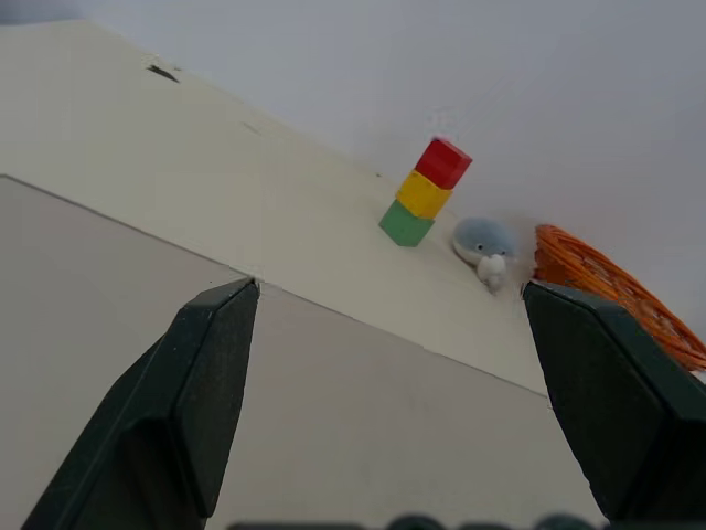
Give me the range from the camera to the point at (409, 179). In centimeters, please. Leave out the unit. 46.6
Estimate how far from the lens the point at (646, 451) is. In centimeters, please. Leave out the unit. 6.4
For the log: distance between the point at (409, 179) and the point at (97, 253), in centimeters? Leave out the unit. 31.8
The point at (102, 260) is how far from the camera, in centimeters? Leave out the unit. 23.1
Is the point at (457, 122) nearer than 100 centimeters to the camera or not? Yes
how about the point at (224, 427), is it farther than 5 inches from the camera No
